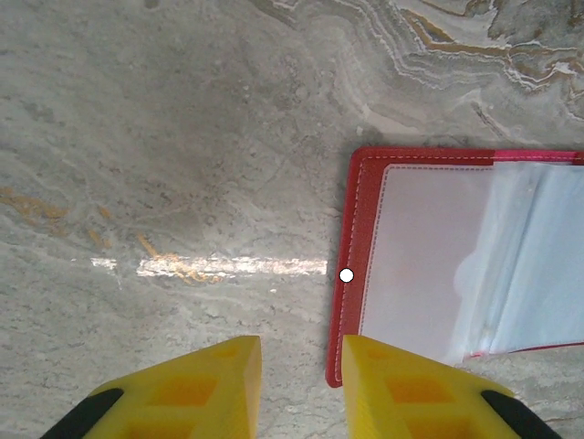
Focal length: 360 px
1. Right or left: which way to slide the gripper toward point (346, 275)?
right
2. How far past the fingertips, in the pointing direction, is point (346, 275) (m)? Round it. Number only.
0.05
